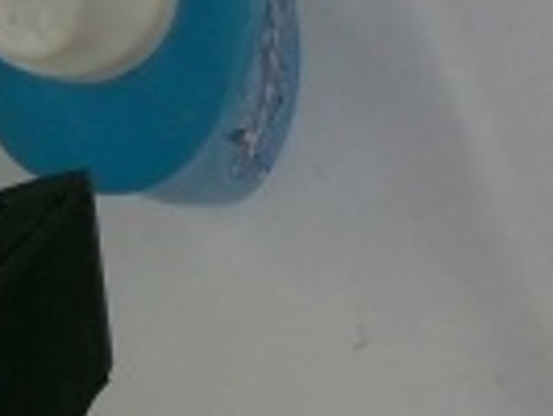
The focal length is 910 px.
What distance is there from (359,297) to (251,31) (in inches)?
6.70

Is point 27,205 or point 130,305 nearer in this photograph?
point 27,205

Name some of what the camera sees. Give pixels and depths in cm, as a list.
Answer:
- bottle (147, 14): 15.0 cm

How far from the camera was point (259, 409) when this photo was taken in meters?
0.339

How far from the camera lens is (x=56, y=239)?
0.089 metres

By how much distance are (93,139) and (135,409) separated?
0.191 meters

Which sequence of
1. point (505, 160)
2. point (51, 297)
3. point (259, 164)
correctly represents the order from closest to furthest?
1. point (51, 297)
2. point (259, 164)
3. point (505, 160)

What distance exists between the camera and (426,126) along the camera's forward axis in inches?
13.07

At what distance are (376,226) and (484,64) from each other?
7.3cm

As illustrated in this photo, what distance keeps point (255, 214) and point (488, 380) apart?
10.6 cm

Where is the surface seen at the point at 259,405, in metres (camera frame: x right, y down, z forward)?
(-0.004, 0.072, 0.339)

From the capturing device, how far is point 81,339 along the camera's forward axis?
9.5 centimetres

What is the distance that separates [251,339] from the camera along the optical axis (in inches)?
13.35

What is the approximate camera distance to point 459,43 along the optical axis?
330 mm

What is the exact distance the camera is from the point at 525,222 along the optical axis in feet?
1.081

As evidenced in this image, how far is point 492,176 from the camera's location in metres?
0.330

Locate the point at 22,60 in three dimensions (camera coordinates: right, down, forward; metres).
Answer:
(-0.037, -0.022, 0.143)
